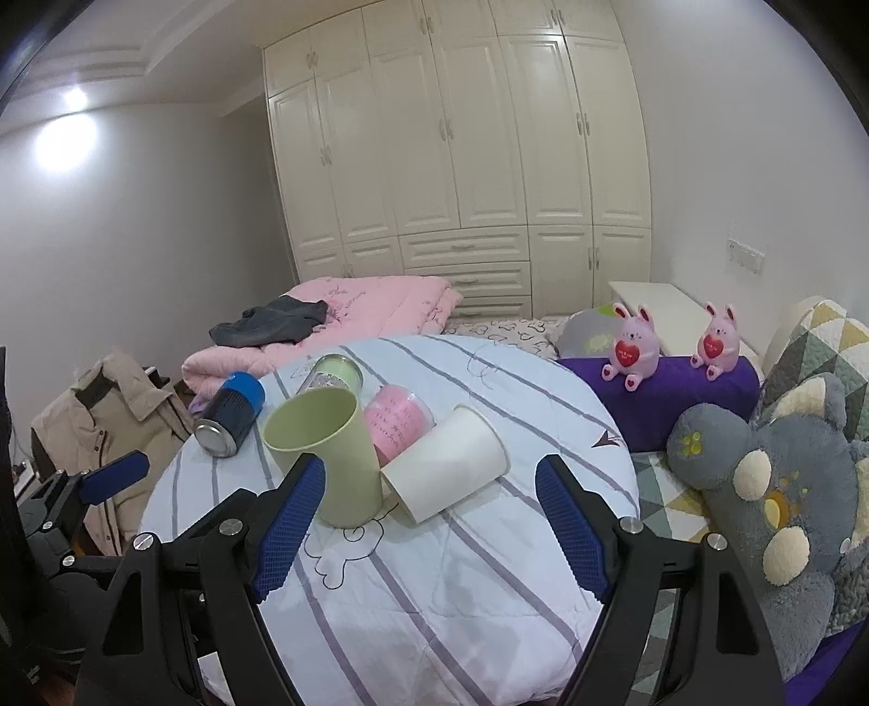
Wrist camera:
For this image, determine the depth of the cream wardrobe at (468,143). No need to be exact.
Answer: About 160 centimeters.
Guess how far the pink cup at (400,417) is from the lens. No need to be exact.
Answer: About 30 centimeters.
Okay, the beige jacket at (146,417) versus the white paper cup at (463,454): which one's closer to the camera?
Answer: The white paper cup.
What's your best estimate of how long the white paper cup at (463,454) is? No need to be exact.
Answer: About 9 centimeters.
